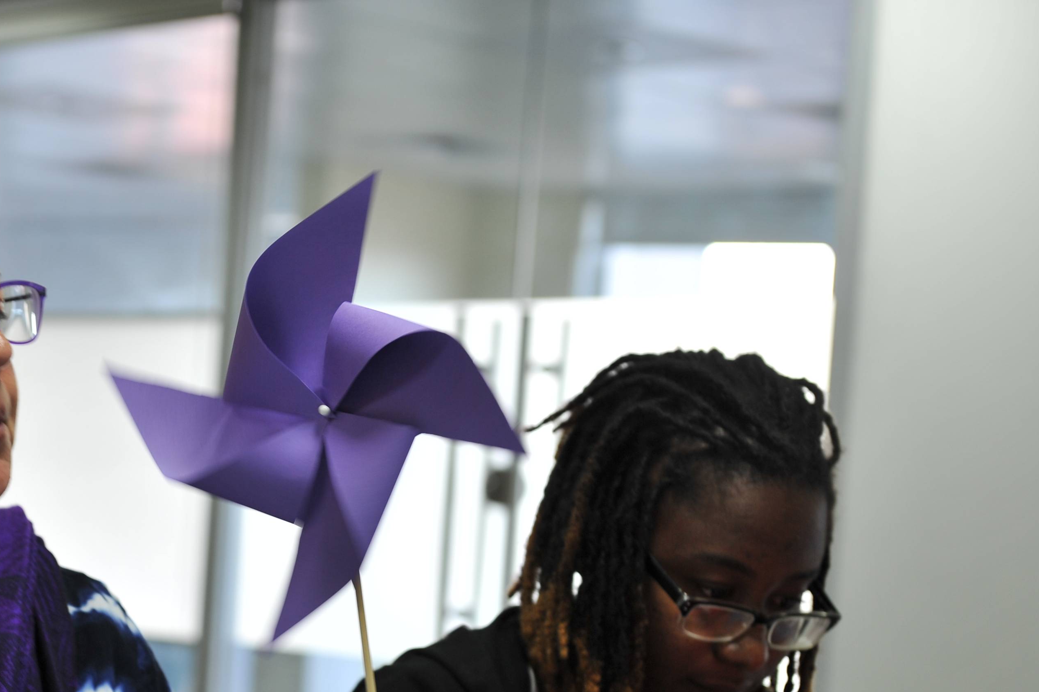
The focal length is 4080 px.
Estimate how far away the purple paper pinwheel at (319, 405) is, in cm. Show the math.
Opposite edges: (374, 176), (272, 636)
Actual size ≈ 25.9 cm
Apparent size = √((374 - 272)² + (636 - 176)²) = 471 px
Depth = focal length × actual size / apparent size = 4080 × 25.9 / 471 = 224.4 cm
